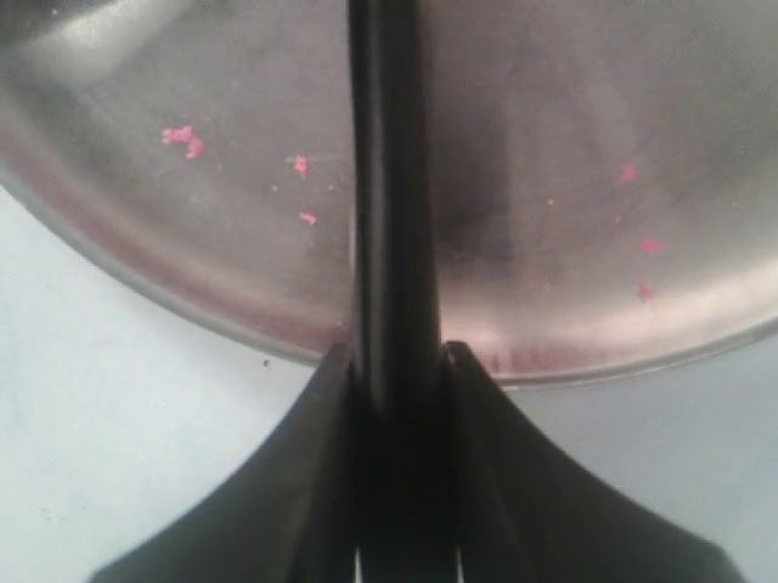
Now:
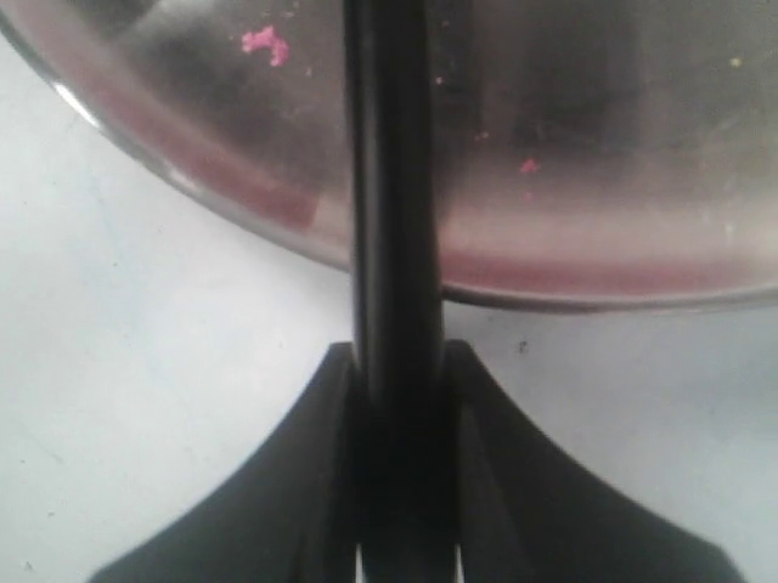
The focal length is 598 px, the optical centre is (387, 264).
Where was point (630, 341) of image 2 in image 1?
hidden
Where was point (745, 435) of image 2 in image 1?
hidden
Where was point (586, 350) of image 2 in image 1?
hidden
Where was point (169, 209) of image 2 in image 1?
[61, 274]
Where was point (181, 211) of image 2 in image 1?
[73, 278]
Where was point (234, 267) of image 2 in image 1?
[118, 335]
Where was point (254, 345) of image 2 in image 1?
[127, 412]
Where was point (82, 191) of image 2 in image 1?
out of view
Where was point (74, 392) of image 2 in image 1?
out of view
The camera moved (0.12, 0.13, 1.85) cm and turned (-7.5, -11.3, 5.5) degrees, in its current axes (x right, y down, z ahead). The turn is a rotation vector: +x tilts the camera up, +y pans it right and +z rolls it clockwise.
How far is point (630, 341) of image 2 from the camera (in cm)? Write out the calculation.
In image 1: hidden, so can't triangulate
Estimated depth ~ 11.3 cm
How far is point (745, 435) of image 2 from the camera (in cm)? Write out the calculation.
In image 1: hidden, so can't triangulate
Estimated depth ~ 11.3 cm
